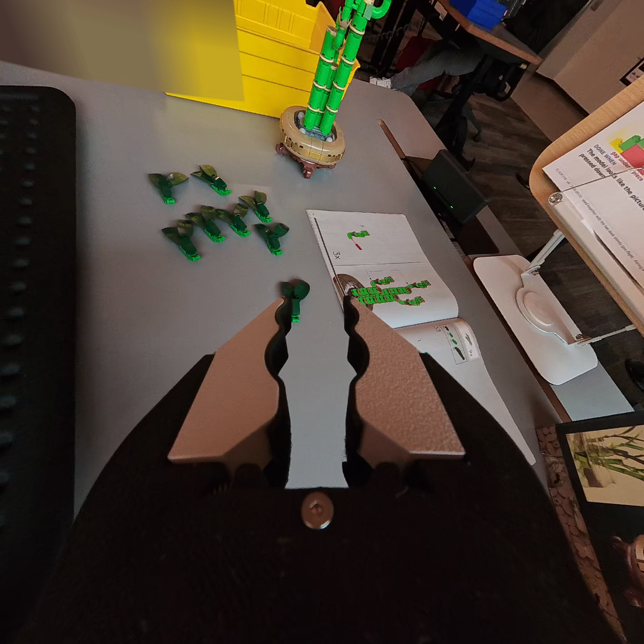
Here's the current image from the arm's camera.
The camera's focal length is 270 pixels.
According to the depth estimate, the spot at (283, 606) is 0.040 meters from the camera.
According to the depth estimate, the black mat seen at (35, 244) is 0.221 meters from the camera.
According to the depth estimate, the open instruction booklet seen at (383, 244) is 0.402 meters from the camera.
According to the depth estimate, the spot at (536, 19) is 1.927 meters from the camera.
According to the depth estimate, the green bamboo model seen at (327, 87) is 0.345 meters from the camera.
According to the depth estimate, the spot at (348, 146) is 0.495 meters from the camera.
